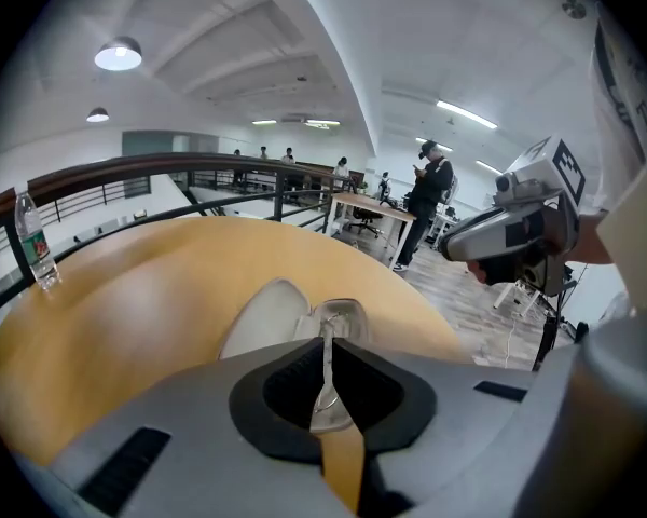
Operator: Where in the image can you see the dark railing?
Robot: <197, 167>
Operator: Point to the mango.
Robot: I can't see the mango here.
Operator: How far from the camera would you say the point at <394, 268> is? Report lengths in centimetres.
Robot: 205.4 cm
